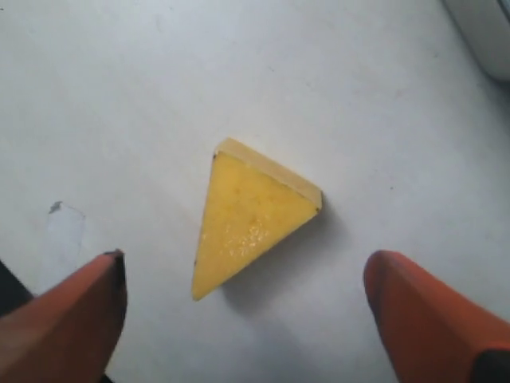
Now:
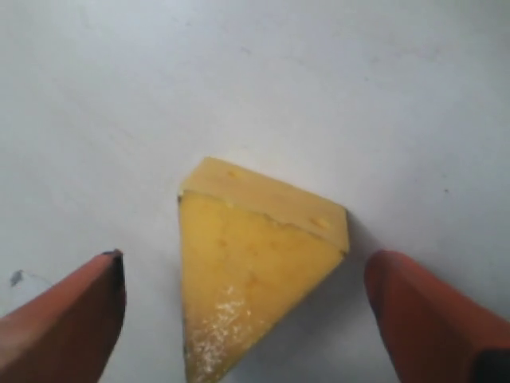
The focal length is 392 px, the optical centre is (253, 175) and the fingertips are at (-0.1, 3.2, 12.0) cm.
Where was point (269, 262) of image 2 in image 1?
[267, 209]
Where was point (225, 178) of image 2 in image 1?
[243, 151]
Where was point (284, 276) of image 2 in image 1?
[275, 220]
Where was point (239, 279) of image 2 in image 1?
[244, 218]
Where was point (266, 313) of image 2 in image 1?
[259, 244]
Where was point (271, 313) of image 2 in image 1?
[262, 244]
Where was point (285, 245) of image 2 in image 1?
[279, 199]
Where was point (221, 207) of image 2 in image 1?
[241, 166]
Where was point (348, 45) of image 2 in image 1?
[341, 78]
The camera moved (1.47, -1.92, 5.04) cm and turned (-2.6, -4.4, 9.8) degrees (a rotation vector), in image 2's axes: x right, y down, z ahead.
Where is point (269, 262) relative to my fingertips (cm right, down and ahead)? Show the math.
In image 1: (267, 209)
Lens distortion: small
Corrected for the turn = (267, 209) rotated by (2.6, 4.4, -9.8) degrees = (301, 186)
Shift in y = 186 - 262 = -76 px
Pixels from centre = 186 - 175 = 11 px
Depth = (focal length × move down - pixels from centre × move ahead) / shift = (392 × (-1.92) - 11 × 5.04) / (-76) = (-752.64 - 55.44) / (-76) = -808.08 / (-76) = 10.6 cm
Right of the camera = (x - centre x) × depth / focal length = (269 - 253) × 10.6 / 392 = 0.4 cm
Down from the camera = (y - centre y) × depth / focal length = (262 - 175) × 10.6 / 392 = 2.4 cm
From the fingertips = (right, down, depth) - fingertips = (0.4, 2.4, 10.6) - (-0.1, 3.2, 12.0) = (0.5, -0.8, -1.4) cm
If I closed now, would that point be between the fingertips? maybe
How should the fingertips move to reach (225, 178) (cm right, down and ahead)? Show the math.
In image 1: (243, 151)
Lens distortion: small
Corrected for the turn = (243, 151) rotated by (2.6, 4.4, -9.8) degrees = (268, 133)
Shift in y = 133 - 178 = -45 px
Pixels from centre = 133 - 175 = -42 px
Depth = (focal length × move down - pixels from centre × move ahead) / shift = (392 × (-1.92) - (-42) × 5.04) / (-45) = (-752.64 - (-211.68)) / (-45) = -540.96 / (-45) = 12.0 cm
Right of the camera = (x - centre x) × depth / focal length = (225 - 253) × 12.0 / 392 = -0.9 cm
Down from the camera = (y - centre y) × depth / focal length = (178 - 175) × 12.0 / 392 = 0.1 cm
From the fingertips = (right, down, depth) - fingertips = (-0.9, 0.1, 12.0) - (-0.1, 3.2, 12.0) = (-0.8, -3.1, 0.0) cm
If I closed now, would that point be between the fingertips? no
